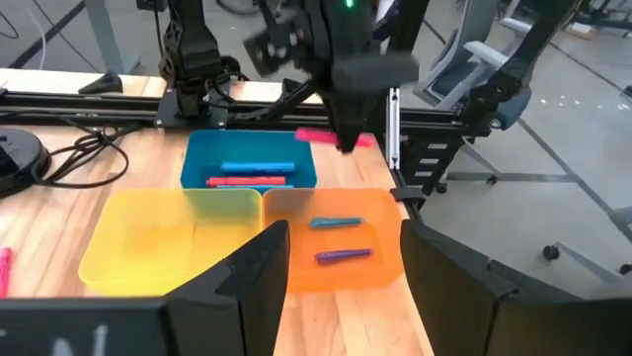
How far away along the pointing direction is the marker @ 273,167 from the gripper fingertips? Around 40.8 centimeters.
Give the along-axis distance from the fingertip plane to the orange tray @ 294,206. Around 32.3 centimeters.
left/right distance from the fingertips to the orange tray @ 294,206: Left 4.6 centimeters.
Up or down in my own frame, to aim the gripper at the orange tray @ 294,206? Down.
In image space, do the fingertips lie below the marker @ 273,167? Yes.
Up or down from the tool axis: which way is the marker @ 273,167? Down.
